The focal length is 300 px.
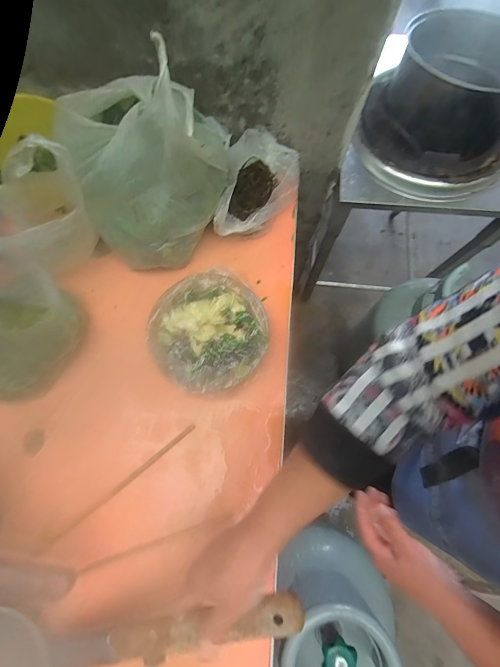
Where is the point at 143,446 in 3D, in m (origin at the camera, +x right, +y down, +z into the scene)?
(-0.177, 0.189, 0.502)

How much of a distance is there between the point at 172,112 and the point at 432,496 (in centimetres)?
72.5

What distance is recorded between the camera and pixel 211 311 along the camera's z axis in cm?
49.6

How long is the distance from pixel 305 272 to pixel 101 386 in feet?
2.838

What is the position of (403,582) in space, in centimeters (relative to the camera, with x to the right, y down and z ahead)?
(17.2, 28.0, 33.7)

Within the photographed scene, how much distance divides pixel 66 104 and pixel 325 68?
15.96 inches

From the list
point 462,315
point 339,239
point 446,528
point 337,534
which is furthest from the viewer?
point 339,239

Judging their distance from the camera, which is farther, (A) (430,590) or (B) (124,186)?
(B) (124,186)

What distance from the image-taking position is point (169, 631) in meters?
0.342

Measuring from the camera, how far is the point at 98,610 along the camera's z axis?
38.3cm

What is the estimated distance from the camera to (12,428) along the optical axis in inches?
18.33

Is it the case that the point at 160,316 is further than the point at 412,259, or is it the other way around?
the point at 412,259

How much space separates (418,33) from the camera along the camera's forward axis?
2.062ft

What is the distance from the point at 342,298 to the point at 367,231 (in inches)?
15.15

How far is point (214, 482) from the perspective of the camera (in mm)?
483

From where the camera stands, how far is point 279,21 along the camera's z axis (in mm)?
437

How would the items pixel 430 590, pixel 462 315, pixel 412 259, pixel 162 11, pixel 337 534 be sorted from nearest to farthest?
1. pixel 462 315
2. pixel 430 590
3. pixel 162 11
4. pixel 337 534
5. pixel 412 259

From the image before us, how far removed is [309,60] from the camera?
0.483 metres

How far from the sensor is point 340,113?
0.562 m

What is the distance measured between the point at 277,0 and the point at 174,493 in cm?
73.2

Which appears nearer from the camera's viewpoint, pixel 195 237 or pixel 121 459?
pixel 121 459

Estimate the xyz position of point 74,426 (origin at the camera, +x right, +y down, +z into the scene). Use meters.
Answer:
(-0.289, 0.153, 0.495)

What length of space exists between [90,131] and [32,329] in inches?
11.76
